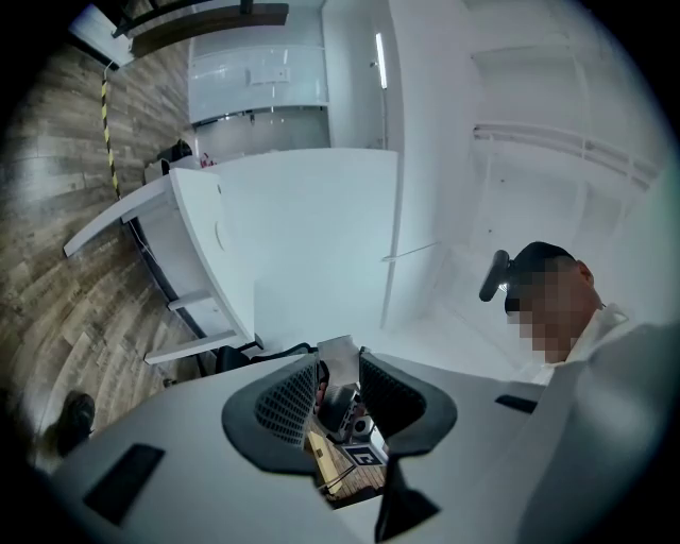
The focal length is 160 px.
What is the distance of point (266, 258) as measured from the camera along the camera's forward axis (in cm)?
116.1

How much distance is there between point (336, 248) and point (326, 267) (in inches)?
7.63

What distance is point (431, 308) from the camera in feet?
8.73

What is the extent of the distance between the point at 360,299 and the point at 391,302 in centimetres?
51.5

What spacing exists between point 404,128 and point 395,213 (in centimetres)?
74.6

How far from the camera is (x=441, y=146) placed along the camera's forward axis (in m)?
1.19

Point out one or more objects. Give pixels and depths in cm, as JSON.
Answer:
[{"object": "white desk", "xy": [265, 213], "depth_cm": 99.9}]

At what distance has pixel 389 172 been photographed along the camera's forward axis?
117.8 cm

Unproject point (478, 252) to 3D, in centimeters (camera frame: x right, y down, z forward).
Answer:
(188.0, -27.0, 180.7)

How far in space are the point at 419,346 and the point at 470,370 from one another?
97.1 centimetres

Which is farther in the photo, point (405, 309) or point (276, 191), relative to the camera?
point (405, 309)

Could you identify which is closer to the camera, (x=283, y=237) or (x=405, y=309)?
(x=283, y=237)

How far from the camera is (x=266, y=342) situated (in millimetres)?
1622

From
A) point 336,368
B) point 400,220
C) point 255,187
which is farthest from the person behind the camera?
point 400,220

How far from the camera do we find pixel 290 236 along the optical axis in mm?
1153

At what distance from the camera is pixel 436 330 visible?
2.54m

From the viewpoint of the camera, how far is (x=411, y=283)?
204.4cm

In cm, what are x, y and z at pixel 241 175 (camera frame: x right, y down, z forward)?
(-62.2, -60.0, 81.8)
